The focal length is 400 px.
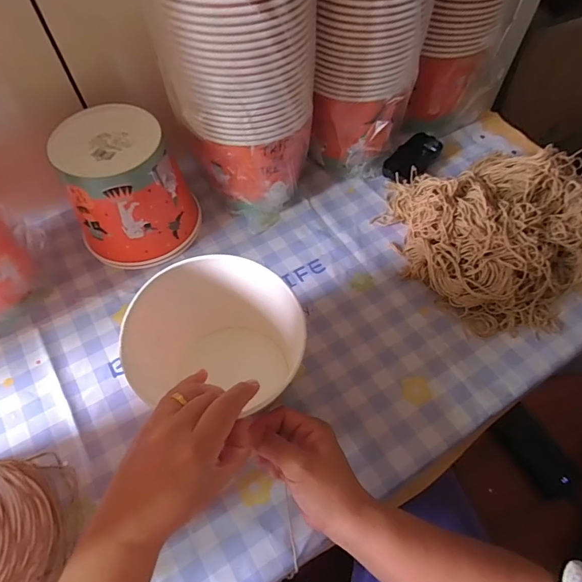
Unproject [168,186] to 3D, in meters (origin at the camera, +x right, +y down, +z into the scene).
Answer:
(-0.152, -0.127, 0.521)

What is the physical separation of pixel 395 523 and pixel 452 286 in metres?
0.30

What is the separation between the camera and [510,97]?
4.081 feet

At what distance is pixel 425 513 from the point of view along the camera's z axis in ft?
1.70

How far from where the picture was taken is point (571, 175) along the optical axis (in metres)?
0.58

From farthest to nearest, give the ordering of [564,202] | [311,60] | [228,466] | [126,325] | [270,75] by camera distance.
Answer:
1. [564,202]
2. [311,60]
3. [270,75]
4. [126,325]
5. [228,466]

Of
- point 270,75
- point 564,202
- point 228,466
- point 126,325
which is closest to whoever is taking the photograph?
point 228,466

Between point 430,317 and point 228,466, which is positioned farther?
point 430,317

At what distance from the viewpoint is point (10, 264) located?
19.28 inches

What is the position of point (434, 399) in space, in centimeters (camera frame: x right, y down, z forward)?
(17.0, 13.0, 46.4)

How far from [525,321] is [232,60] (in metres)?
0.45

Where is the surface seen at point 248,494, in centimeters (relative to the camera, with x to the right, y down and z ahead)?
(-4.4, 21.5, 40.8)

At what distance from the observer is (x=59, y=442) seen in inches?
17.25

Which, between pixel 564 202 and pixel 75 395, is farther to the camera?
pixel 564 202

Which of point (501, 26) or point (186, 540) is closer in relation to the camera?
point (186, 540)

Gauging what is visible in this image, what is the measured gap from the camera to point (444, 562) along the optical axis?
0.31 m

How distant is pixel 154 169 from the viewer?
1.626ft

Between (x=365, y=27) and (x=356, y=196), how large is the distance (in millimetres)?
221

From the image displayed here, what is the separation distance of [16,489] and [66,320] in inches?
8.56

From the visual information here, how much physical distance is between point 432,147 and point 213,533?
0.64 metres

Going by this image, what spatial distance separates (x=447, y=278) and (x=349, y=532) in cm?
32.9

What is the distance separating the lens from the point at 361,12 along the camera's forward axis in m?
0.47

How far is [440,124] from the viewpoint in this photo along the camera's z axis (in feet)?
2.35
